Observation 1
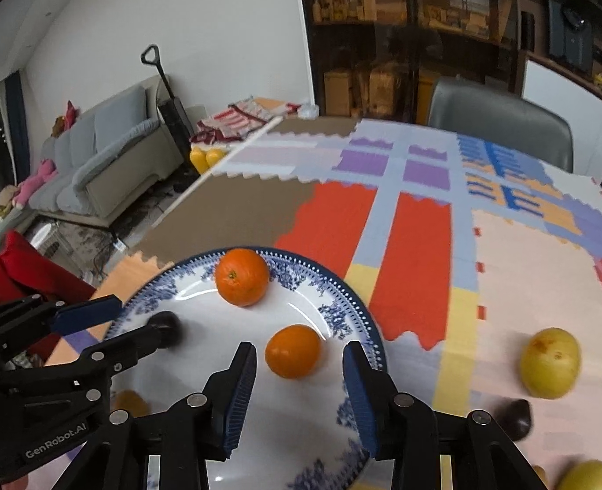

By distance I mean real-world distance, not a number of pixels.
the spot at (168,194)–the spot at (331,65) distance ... 147.6 cm.
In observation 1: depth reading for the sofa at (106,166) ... 127.9 cm.
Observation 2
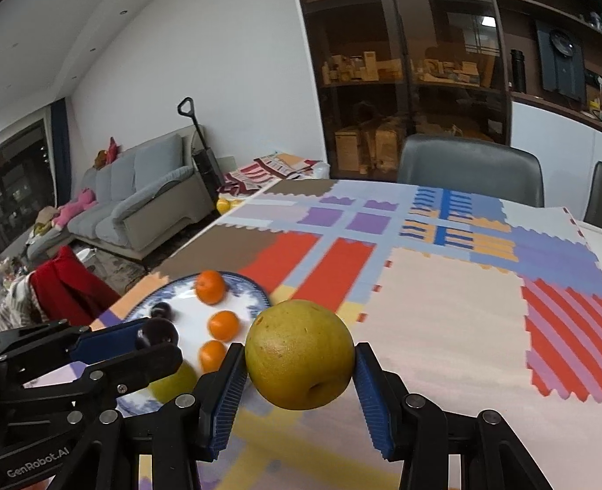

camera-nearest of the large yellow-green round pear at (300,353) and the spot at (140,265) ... The large yellow-green round pear at (300,353).
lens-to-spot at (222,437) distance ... 6.8 cm.
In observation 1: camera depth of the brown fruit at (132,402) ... 12.7 cm.
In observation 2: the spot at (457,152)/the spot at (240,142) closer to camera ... The spot at (457,152).
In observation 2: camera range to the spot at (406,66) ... 87.6 cm.
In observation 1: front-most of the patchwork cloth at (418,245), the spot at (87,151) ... The patchwork cloth at (418,245).
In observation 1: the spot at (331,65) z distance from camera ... 100.8 cm.
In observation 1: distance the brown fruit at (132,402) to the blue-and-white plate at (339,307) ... 15.5 cm.
